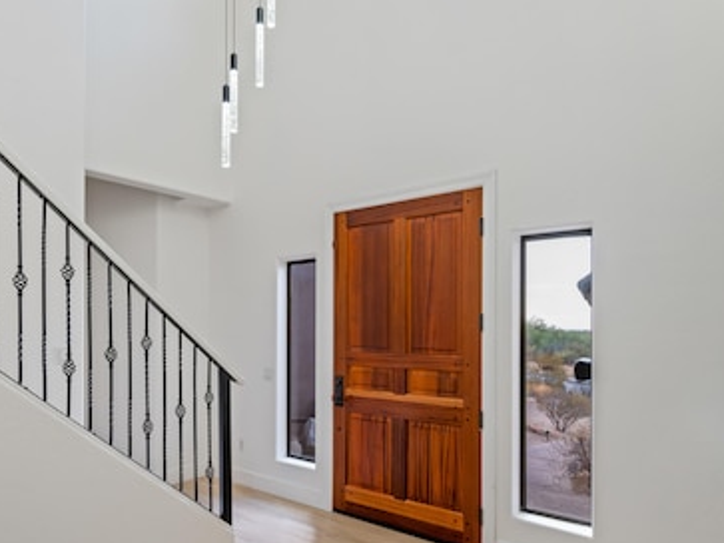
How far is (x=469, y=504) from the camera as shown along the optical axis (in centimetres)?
369

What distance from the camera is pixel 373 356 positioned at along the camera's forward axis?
4250 mm

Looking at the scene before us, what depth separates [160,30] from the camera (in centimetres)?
482

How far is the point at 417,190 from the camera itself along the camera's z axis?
4154 mm

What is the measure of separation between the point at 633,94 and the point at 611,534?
8.20 feet

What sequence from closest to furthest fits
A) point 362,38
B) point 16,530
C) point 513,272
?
point 16,530
point 513,272
point 362,38

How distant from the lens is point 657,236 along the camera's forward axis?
3296 mm

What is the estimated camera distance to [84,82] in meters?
3.92

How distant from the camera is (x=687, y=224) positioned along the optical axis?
10.6ft

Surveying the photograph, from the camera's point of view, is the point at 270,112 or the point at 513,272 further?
the point at 270,112

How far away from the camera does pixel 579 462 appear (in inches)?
138

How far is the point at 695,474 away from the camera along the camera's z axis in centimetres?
306

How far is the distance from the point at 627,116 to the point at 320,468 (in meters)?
3.27

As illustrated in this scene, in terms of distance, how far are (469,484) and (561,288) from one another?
143cm

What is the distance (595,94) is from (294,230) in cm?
242

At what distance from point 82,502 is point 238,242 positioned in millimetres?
3301

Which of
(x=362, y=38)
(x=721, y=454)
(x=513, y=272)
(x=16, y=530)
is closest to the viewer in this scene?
(x=16, y=530)

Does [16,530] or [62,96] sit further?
[62,96]

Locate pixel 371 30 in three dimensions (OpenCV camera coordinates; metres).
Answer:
(0.03, -1.87, 4.52)

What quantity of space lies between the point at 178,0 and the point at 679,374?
4.93 meters

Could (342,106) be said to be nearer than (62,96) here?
No

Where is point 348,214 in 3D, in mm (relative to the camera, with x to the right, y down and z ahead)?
(-151, -447, 4500)

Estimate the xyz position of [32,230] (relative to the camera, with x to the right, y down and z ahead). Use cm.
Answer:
(-226, -28, 340)
